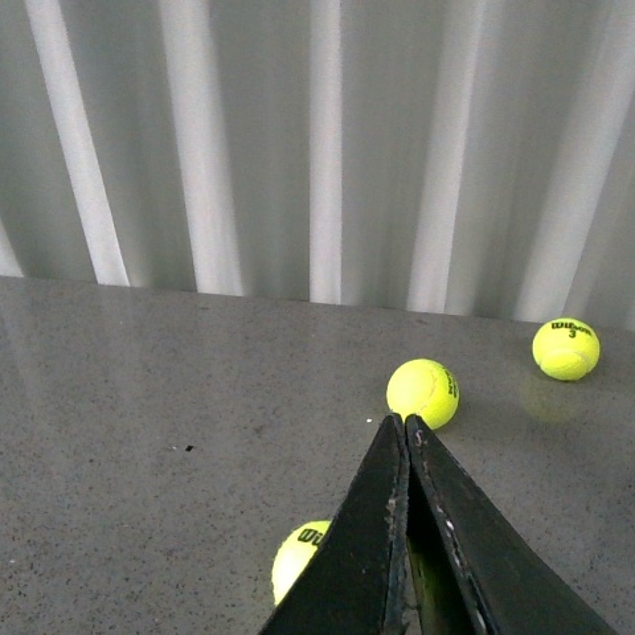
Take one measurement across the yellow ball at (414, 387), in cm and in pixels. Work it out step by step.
True size ≈ 6.5 cm
Edges: (390, 377), (456, 404)
Size in the image = √((456 - 390)² + (404 - 377)²) = 71 px
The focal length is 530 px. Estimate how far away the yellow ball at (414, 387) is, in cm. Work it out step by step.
Depth = focal length × true size / size in the image = 530 × 6.5 / 71 = 48.5 cm
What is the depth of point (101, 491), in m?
0.422
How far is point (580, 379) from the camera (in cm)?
59.1
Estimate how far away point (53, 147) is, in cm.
63.8
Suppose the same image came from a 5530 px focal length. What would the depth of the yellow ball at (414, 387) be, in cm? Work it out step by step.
Depth = focal length × true size / size in the image = 5530 × 6.5 / 71 = 506.3 cm
